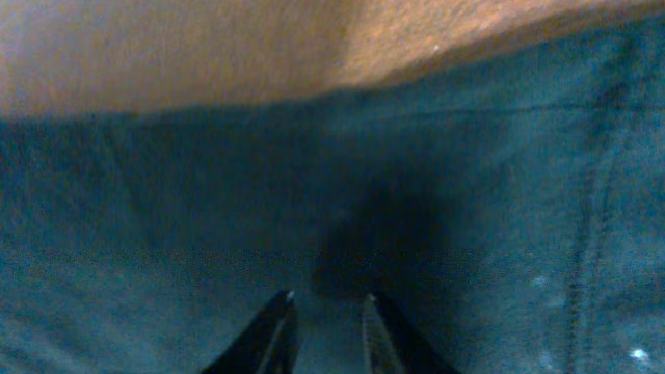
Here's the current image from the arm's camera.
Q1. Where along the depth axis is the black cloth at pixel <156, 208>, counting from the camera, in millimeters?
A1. 129 mm

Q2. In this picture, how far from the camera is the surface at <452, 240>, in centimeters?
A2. 8.8 cm

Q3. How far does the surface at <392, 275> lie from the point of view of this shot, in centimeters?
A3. 9.6 cm

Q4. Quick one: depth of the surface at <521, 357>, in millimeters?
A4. 85 mm

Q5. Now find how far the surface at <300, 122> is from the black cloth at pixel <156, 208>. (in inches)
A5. 2.8 in

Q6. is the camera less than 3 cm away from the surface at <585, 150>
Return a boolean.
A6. False

